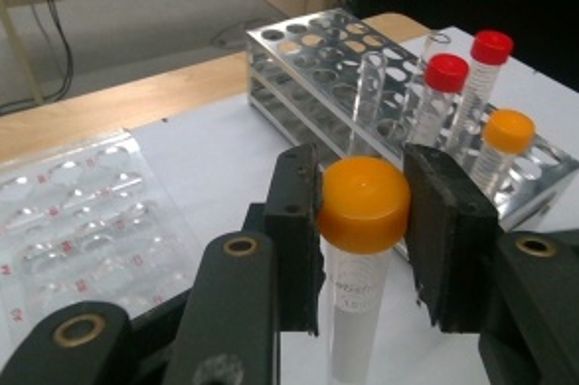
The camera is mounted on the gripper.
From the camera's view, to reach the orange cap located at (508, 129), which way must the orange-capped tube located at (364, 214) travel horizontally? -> right
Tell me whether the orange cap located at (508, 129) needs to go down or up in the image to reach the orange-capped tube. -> down
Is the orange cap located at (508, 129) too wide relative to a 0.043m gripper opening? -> no
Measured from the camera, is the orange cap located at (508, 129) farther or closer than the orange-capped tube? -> farther
